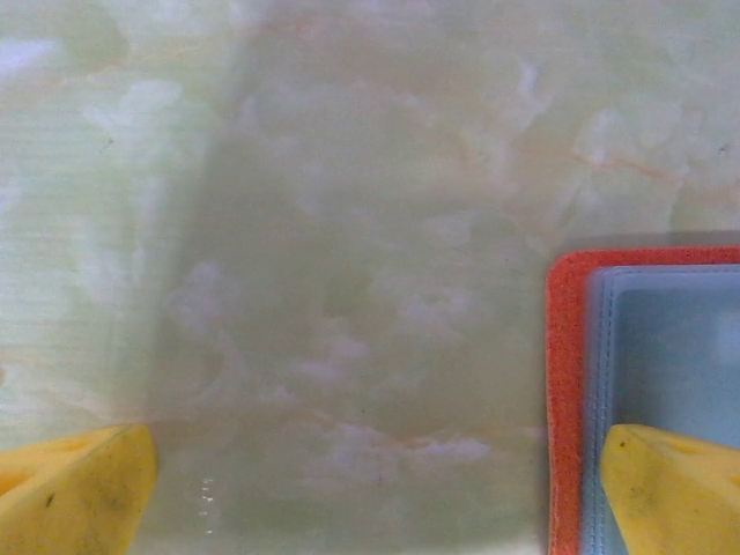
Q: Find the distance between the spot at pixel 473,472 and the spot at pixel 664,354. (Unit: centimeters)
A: ~4.8 centimeters
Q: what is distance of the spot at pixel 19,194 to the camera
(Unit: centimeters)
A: ~9.1 centimeters
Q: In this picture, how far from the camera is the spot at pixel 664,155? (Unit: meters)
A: ~0.101 meters
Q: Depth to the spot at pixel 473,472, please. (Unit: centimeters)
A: ~10.0 centimeters
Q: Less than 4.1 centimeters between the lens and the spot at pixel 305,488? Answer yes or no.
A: no
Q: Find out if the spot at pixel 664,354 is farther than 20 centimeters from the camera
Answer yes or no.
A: no
